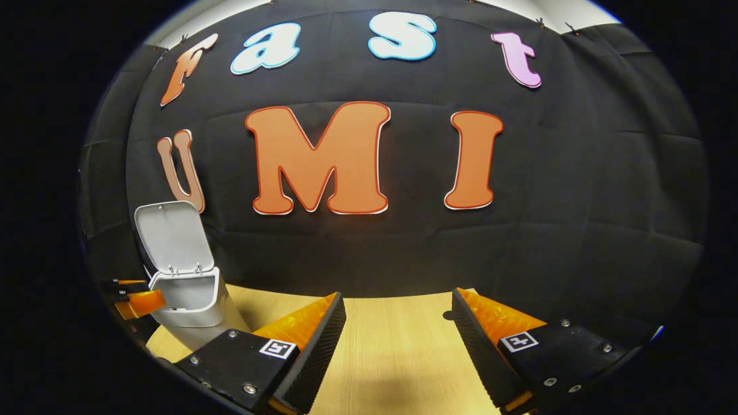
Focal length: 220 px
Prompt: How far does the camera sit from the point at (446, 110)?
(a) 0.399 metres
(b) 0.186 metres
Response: (a) 0.399 metres

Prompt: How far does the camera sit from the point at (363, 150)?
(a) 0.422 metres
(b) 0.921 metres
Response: (a) 0.422 metres

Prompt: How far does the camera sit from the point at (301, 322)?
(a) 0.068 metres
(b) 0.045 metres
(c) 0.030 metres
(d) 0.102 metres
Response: (d) 0.102 metres

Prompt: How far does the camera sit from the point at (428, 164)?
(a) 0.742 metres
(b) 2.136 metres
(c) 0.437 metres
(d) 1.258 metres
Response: (c) 0.437 metres

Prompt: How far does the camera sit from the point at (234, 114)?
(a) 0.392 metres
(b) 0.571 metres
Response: (a) 0.392 metres

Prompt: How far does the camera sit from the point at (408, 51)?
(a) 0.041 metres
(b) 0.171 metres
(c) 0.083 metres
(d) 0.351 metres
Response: (d) 0.351 metres

